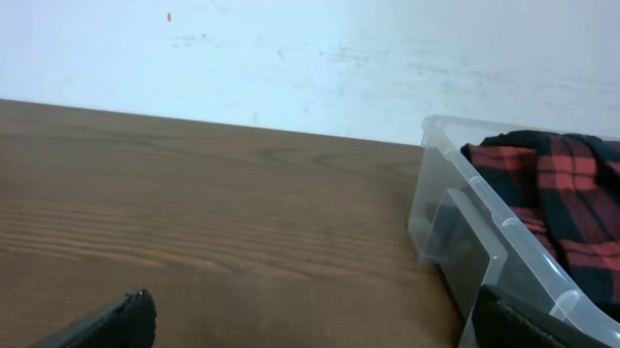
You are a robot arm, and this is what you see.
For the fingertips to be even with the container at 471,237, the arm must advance 15.2 cm.
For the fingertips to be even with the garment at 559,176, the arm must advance 16.7 cm.
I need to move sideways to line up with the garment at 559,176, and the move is 19.9 cm right.
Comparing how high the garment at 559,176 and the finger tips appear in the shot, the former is higher.
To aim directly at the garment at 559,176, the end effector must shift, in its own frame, down.
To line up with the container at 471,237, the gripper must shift right.
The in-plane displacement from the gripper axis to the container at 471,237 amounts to 13.2 cm right and 8.2 cm down.
